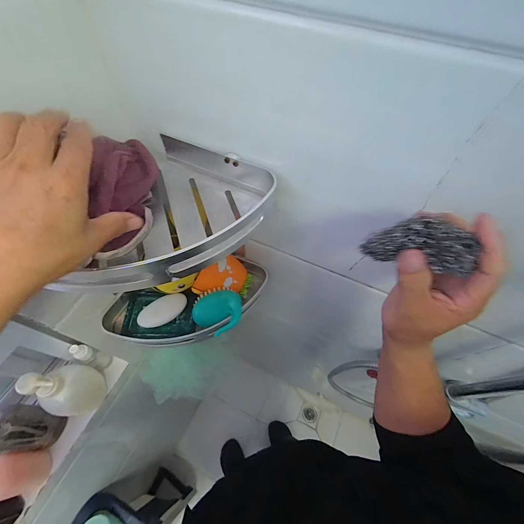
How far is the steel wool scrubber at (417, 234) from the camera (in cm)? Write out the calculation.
Endpoints: (361, 243), (478, 268)
Actual size ≈ 9.5 cm
Size in the image = √((478 − 361)² + (268 − 243)²) = 120 px
Focal length ≈ 270 px
Distance = focal length × actual size / size in the image = 270 × 9.5 / 120 = 21.4 cm
